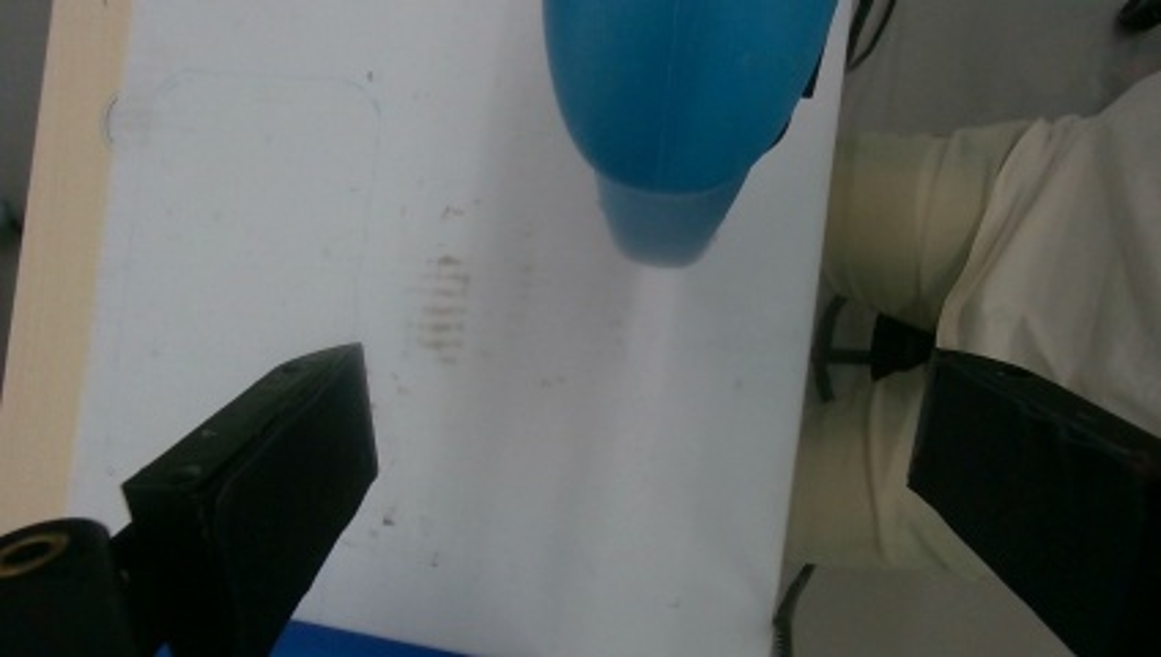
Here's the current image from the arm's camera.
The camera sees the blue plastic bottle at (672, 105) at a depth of 0.105 m.
